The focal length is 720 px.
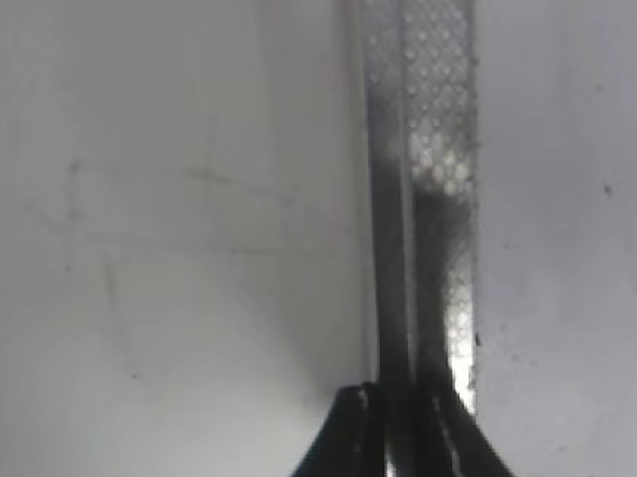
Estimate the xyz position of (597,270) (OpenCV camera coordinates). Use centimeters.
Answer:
(4.2, 0.5, 10.7)

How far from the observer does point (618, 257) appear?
0.348 feet

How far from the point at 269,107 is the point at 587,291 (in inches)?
2.15

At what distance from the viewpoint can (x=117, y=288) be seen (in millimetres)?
112

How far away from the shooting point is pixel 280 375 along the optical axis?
0.384ft

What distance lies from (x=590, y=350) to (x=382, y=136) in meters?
0.05

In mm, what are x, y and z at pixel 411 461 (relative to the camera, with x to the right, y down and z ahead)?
(12, 29, 95)

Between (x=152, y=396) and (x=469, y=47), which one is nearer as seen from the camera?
(x=469, y=47)

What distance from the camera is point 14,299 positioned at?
0.11 metres

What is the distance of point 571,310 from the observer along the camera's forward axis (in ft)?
0.35

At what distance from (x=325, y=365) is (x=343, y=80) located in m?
0.04

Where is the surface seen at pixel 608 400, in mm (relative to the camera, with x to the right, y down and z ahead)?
(47, 26, 114)

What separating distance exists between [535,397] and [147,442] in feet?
0.21

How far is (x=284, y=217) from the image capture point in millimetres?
107

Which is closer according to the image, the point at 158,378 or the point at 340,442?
the point at 340,442

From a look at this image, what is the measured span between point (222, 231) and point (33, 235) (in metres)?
0.03

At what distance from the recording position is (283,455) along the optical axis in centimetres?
12.1

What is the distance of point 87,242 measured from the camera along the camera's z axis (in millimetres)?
110

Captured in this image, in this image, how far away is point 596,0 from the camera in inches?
3.90

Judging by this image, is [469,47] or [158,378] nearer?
[469,47]
